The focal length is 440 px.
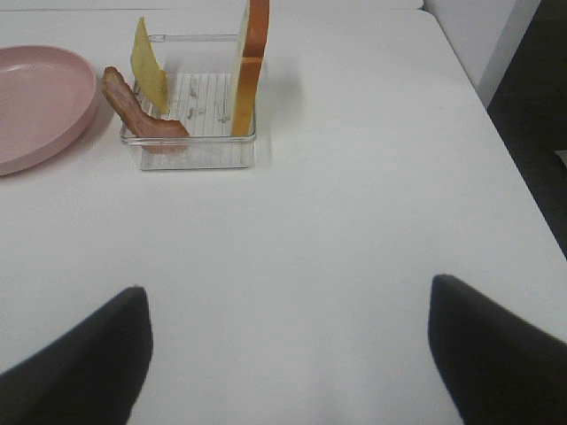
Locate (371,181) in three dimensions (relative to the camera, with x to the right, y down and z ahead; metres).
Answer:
(0.093, -0.017, 0.467)

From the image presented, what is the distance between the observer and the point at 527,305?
1.248 feet

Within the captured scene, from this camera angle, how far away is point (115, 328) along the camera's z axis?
9.6cm

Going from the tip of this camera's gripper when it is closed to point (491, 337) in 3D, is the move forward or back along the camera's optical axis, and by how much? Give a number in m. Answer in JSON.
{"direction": "back", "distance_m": 0.031}

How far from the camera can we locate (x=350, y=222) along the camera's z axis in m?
0.432

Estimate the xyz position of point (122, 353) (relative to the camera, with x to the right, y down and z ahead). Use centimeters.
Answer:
(-3.6, 3.5, 10.0)

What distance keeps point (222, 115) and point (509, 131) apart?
1.481m

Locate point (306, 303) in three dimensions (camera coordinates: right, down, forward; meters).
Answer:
(0.020, 0.090, 0.376)

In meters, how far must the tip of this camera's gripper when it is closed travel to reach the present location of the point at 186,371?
0.252

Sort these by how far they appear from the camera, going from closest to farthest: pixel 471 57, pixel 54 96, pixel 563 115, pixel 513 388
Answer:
pixel 513 388 < pixel 54 96 < pixel 471 57 < pixel 563 115

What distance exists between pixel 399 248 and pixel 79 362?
36.4cm

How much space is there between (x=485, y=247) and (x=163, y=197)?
31.4cm

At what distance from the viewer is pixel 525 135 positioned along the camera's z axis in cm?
166.6

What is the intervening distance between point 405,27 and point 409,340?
0.485 meters

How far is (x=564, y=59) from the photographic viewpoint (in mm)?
1983

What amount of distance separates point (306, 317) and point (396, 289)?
8.3cm

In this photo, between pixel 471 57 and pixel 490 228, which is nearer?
pixel 490 228

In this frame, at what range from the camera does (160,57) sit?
56.5 centimetres

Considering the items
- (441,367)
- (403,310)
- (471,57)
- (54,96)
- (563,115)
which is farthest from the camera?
(563,115)

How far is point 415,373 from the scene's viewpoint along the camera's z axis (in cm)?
34.1

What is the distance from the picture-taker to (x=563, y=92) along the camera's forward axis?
72.34 inches

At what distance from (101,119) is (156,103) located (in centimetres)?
6.9

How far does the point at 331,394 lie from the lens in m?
0.330

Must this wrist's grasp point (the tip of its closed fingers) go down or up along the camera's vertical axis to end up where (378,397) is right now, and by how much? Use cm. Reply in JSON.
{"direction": "down", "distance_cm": 11.7}

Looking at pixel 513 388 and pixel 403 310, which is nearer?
pixel 513 388

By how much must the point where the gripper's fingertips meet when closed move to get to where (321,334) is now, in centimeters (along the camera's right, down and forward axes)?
(3.0, 8.0, 23.9)
